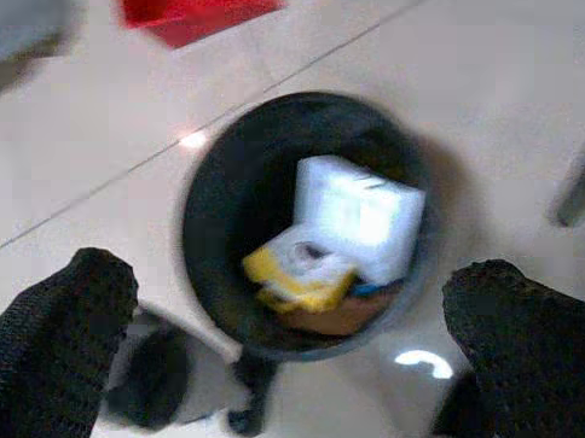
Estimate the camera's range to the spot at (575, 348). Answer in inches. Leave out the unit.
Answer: 2.8
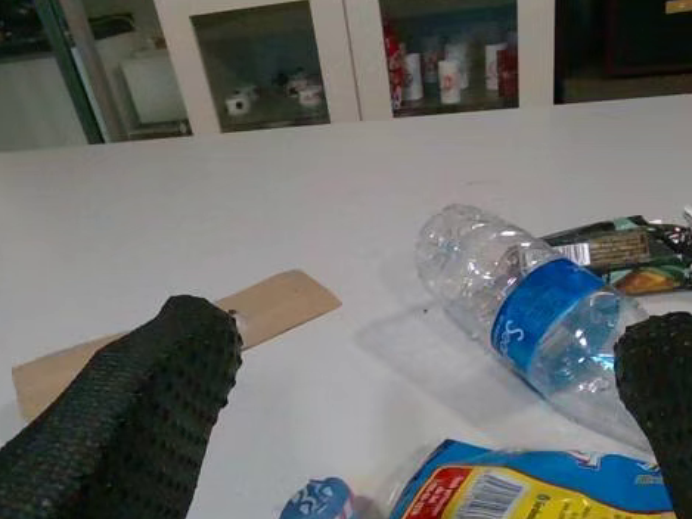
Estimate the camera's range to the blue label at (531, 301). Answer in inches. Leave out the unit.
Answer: 8.7
